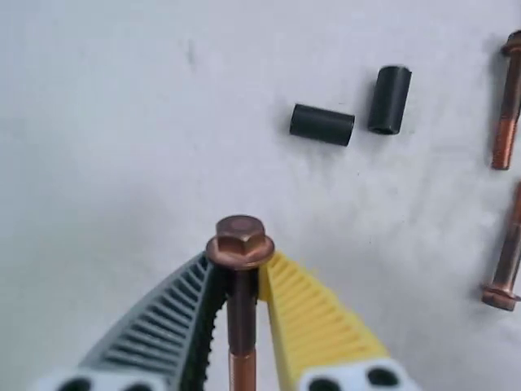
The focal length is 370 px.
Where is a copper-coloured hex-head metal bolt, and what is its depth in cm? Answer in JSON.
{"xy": [510, 106], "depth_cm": 20.1}
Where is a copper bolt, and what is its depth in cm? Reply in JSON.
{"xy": [498, 293], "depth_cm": 19.5}
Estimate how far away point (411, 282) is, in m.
0.21
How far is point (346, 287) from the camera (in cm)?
21.2
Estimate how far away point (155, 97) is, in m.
0.23
